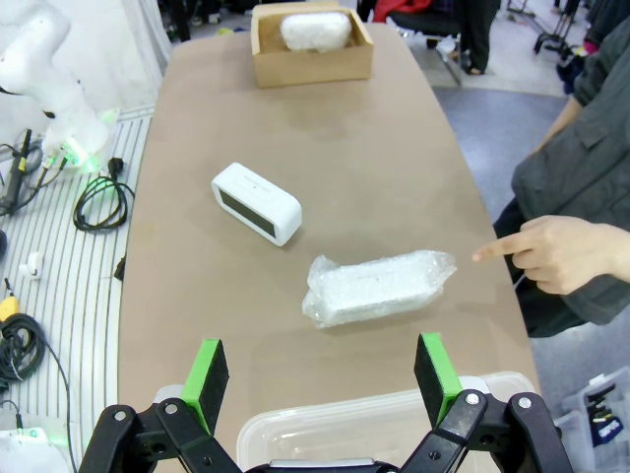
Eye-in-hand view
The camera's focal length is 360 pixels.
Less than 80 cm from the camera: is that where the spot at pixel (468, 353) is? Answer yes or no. Yes
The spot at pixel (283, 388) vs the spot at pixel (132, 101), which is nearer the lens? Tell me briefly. The spot at pixel (283, 388), by the look of it.
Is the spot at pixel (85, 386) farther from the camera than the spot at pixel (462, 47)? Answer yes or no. No
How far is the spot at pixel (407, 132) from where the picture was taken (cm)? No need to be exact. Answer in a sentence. The depth is 64 cm.
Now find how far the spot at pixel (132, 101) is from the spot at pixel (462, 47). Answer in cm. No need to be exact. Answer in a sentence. My estimate is 212 cm.
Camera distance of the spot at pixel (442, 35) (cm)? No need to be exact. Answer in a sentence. The spot at pixel (442, 35) sits about 182 cm away.
